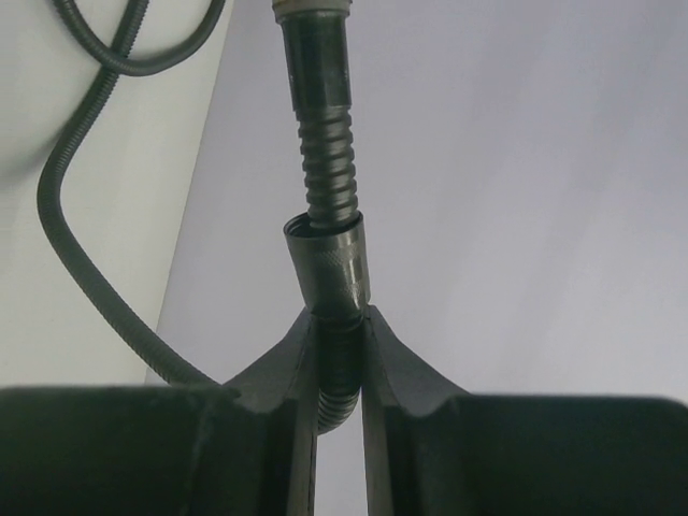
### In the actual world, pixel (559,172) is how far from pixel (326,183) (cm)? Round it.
55 centimetres

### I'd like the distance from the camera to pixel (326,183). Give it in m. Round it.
0.11 metres

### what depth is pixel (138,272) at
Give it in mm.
533 millimetres

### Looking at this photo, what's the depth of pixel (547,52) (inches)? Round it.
21 inches

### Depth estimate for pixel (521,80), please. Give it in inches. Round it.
22 inches

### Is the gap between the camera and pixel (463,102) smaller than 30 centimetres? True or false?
false

